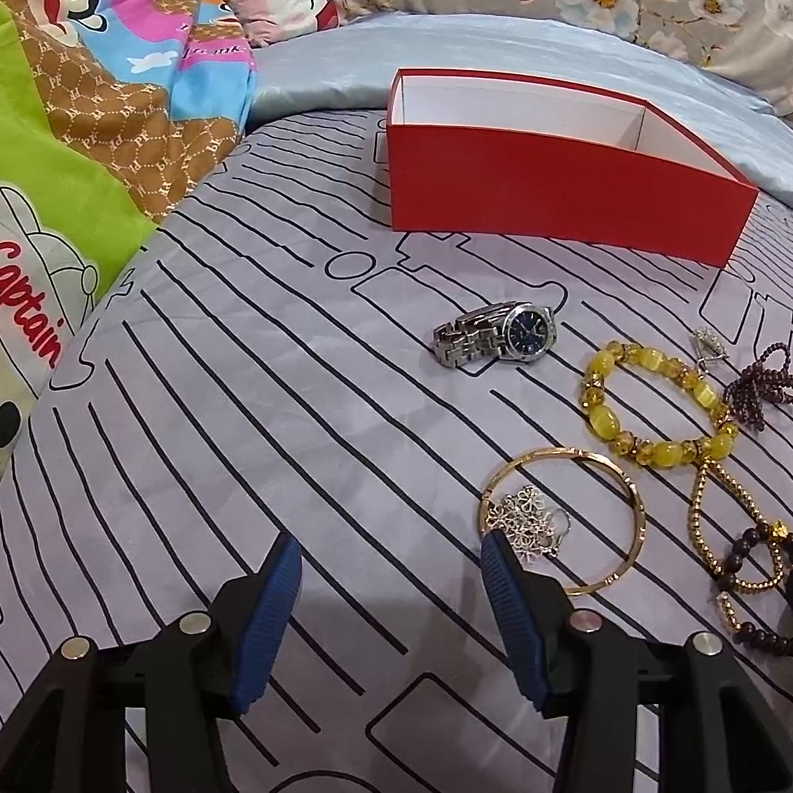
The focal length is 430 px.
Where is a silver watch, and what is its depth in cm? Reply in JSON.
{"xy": [496, 335], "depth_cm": 17.1}
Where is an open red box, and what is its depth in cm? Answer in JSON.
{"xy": [563, 181], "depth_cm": 18.7}
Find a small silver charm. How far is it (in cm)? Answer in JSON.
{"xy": [708, 342], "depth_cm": 17.7}
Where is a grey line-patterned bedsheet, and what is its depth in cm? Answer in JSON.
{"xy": [248, 461], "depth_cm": 15.5}
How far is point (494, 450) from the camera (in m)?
0.155
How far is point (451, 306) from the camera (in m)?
0.193
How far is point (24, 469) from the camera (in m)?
0.154
